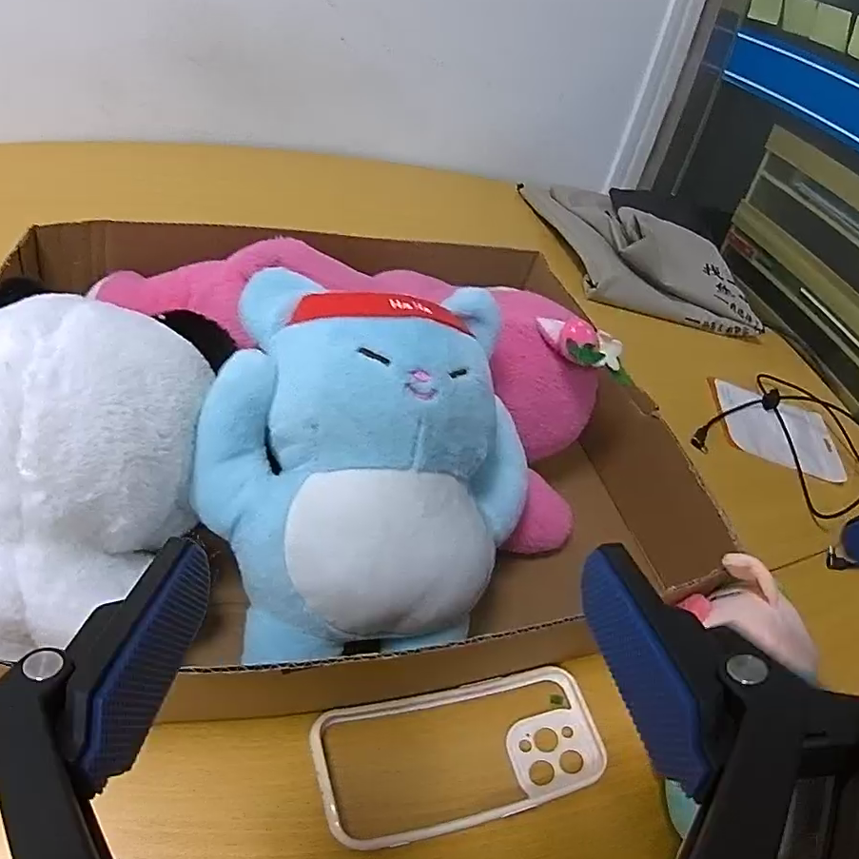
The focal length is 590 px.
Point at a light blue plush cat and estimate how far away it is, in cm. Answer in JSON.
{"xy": [398, 490], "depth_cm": 23.9}
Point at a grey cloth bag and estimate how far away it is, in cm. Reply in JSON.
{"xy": [646, 262], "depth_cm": 70.8}
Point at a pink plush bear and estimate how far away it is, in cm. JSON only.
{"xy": [545, 391], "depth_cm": 36.3}
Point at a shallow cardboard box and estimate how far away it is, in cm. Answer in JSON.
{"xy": [630, 485], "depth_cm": 40.2}
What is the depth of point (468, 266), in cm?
51.2
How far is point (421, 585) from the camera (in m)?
0.238
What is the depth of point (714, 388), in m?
0.598
